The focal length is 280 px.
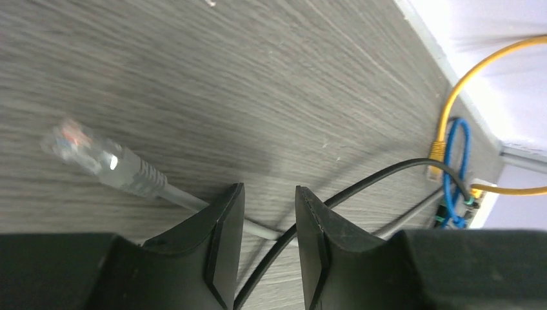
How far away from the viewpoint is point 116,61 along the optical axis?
99 mm

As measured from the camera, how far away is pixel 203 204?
0.454 feet

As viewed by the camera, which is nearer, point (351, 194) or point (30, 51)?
point (30, 51)

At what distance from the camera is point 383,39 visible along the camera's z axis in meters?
0.192

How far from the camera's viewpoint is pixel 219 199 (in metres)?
0.116

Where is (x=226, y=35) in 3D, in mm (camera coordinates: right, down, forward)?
(-21, -53, 122)

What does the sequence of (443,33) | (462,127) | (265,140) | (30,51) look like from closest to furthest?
(30,51) → (265,140) → (443,33) → (462,127)

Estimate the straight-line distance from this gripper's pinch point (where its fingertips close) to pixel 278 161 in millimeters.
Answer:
22

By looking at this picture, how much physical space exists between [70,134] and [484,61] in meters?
0.309

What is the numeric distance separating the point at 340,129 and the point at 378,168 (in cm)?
7.4

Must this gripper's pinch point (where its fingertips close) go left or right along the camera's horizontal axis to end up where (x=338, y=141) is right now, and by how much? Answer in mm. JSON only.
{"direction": "right", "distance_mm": 49}

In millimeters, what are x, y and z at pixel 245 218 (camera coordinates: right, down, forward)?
(-16, 37, 162)

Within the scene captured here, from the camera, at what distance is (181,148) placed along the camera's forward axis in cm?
12.5

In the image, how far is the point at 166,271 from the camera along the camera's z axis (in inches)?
1.89

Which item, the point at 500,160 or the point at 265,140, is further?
the point at 500,160

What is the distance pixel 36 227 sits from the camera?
100 mm

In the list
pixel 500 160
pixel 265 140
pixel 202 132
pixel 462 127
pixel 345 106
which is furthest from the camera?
pixel 500 160

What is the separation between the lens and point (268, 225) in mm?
177

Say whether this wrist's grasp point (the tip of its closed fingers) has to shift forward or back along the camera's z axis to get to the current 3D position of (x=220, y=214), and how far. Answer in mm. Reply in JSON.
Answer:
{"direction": "back", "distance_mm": 51}

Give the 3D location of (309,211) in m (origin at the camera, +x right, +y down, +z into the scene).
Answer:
(0.013, 0.020, 0.101)

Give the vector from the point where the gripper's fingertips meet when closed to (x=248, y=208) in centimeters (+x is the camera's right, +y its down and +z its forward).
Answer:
(-1.1, 1.2, 1.2)

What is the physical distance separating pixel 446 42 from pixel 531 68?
83mm

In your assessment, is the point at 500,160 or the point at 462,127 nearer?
the point at 462,127

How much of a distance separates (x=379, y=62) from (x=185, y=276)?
0.193m

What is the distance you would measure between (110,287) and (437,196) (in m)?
0.390

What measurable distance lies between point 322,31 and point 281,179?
88mm

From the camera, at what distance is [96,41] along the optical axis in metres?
0.094
